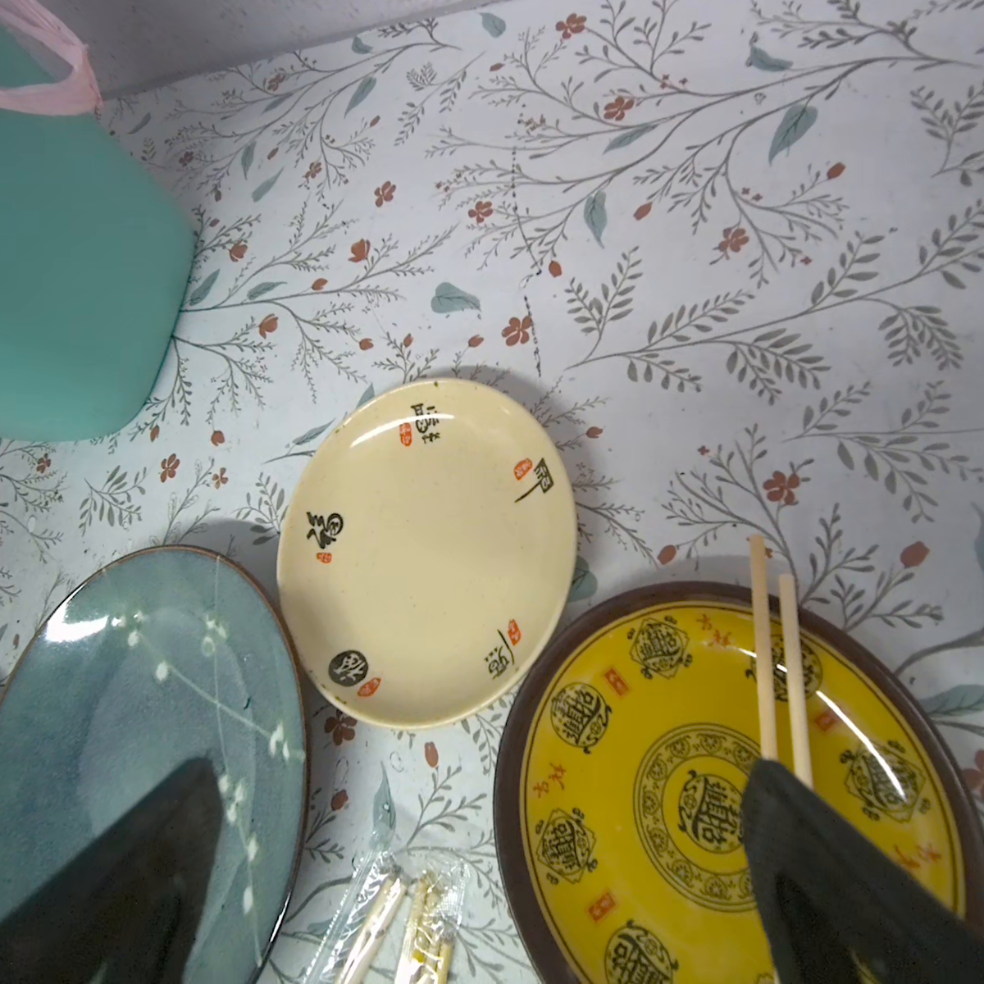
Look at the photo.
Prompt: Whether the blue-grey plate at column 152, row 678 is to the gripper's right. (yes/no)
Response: No.

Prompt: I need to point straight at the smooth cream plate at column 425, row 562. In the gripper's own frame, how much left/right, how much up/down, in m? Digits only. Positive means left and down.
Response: 0.029, 0.064

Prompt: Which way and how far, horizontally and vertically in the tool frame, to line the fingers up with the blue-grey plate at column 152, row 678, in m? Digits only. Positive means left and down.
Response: 0.180, 0.133

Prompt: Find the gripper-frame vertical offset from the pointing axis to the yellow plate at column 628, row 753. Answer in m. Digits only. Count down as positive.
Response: 0.094

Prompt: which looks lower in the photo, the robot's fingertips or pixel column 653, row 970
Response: Pixel column 653, row 970.

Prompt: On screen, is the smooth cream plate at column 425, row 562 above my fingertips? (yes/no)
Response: Yes.

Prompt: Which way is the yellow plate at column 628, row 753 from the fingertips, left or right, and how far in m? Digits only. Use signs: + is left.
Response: -0.055

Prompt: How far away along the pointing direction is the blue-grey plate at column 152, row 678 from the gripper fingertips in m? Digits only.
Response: 0.157

